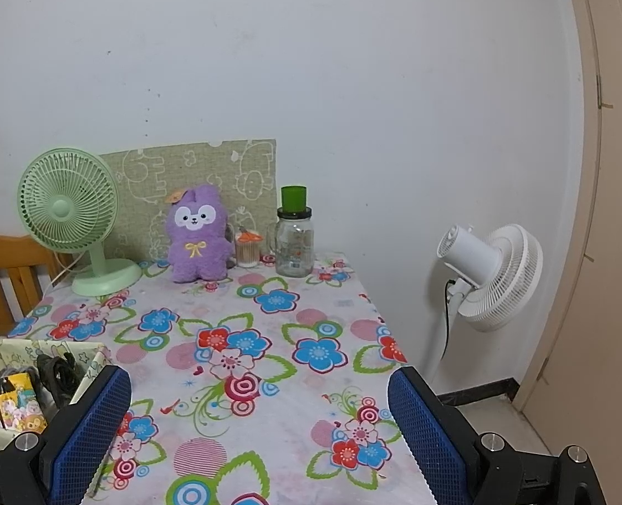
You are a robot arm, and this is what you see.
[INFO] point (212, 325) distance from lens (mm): 545
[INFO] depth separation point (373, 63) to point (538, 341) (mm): 418
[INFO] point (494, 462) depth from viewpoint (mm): 64
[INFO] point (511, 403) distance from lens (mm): 1238
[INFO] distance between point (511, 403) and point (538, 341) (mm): 322
